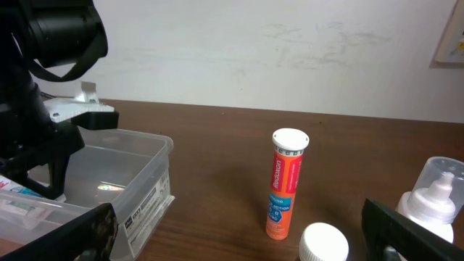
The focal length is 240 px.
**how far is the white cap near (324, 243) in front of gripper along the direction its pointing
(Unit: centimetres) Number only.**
3.5

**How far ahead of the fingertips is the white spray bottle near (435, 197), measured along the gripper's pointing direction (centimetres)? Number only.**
7.2

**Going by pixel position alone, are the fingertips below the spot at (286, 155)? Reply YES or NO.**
YES

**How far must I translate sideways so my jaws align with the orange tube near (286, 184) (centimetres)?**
right by 5.7

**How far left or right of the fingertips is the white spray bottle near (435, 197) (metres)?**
right by 0.159

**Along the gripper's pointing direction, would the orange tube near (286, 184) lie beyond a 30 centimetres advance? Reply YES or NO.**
NO

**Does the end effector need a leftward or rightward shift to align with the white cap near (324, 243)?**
right

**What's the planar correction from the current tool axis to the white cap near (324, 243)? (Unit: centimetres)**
right by 6.1; down by 5.8

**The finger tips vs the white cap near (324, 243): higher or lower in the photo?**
higher

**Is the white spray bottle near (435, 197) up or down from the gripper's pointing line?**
down

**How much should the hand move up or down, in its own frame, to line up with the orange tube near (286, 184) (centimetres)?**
down by 7.8

